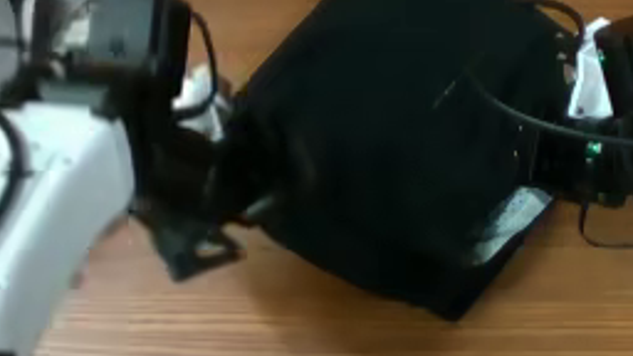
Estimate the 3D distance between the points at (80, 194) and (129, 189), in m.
0.055
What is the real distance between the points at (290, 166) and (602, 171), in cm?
22.1
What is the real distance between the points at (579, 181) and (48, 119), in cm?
39.8
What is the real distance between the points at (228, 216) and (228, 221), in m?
0.004
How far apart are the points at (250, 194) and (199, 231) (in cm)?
4.6
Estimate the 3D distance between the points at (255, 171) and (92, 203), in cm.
19.9
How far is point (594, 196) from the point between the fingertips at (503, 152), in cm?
10.3
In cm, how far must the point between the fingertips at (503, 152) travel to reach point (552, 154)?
10.4
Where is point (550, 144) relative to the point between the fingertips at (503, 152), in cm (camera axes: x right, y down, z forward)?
2.9, 0.1, -10.2
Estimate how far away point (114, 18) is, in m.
0.677
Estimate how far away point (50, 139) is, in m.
0.563
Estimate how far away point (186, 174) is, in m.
0.714
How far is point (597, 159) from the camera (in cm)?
81.0
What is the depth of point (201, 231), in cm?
76.7
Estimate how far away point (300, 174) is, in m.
0.767
